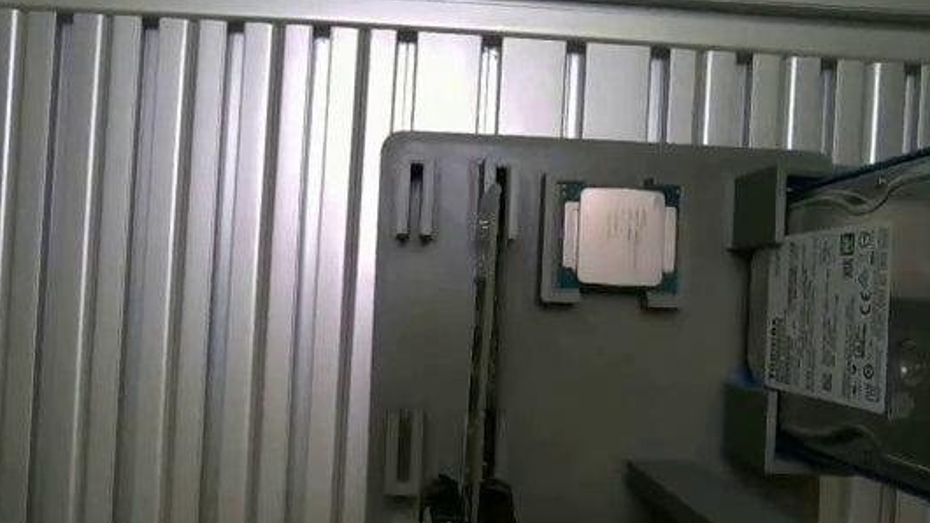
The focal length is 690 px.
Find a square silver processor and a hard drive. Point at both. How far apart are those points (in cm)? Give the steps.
Square silver processor: at (620, 237), depth ≈ 29.6 cm
Hard drive: at (853, 316), depth ≈ 22.9 cm
Gap across the image ≈ 6.7 cm
Depth gap = 29.6 − 22.9 = 6.7 cm
Straight-line distance = √(gap across the image² + depth gap²) = √(6.7² + 6.7²) = 9.5 cm
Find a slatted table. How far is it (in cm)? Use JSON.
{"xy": [113, 334], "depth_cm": 31.4}
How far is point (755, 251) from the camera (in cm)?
29.9
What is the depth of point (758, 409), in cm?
27.8
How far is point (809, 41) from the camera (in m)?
0.320
